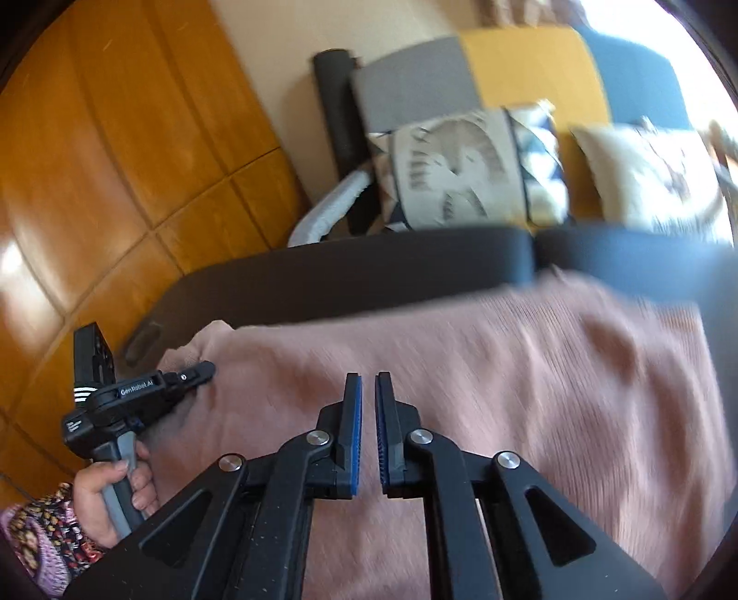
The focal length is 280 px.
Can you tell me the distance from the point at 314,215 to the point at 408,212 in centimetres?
24.9

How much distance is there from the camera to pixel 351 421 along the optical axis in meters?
0.085

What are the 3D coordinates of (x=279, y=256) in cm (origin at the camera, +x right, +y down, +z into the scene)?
(-13.6, -8.8, 44.8)

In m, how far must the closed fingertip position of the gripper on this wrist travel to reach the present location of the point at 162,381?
0.191

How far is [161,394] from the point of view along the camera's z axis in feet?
0.647

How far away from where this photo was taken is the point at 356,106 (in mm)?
773

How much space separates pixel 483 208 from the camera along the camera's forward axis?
60.4cm

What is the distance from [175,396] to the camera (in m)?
0.207

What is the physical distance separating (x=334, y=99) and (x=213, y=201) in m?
0.552

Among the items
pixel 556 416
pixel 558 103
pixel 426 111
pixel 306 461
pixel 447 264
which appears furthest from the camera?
pixel 426 111

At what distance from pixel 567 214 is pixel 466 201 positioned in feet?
0.843

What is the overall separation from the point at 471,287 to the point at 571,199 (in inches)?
23.17

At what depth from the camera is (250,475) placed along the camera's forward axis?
0.211ft

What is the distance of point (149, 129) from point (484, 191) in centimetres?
102.8

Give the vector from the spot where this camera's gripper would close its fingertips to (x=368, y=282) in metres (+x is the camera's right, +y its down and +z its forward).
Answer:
(0.004, -0.065, 0.166)

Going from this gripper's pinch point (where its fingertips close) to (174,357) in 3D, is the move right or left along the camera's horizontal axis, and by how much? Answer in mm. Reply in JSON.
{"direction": "left", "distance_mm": 202}

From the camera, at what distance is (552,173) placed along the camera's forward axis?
0.502m

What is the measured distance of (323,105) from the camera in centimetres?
81.5

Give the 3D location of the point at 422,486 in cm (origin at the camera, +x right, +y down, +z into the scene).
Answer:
(1.5, 4.6, 6.4)

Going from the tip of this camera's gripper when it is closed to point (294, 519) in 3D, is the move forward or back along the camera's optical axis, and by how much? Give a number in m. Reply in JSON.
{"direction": "back", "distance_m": 0.082}

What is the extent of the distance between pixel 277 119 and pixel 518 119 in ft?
3.357

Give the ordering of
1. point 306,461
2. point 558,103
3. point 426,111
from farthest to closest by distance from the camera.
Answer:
point 426,111 > point 558,103 > point 306,461

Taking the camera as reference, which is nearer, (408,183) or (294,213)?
(408,183)

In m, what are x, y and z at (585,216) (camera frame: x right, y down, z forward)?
(0.561, -0.237, 0.534)

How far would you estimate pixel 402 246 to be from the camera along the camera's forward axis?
12.61 inches

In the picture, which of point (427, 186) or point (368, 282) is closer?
point (368, 282)

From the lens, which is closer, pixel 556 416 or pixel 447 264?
pixel 556 416
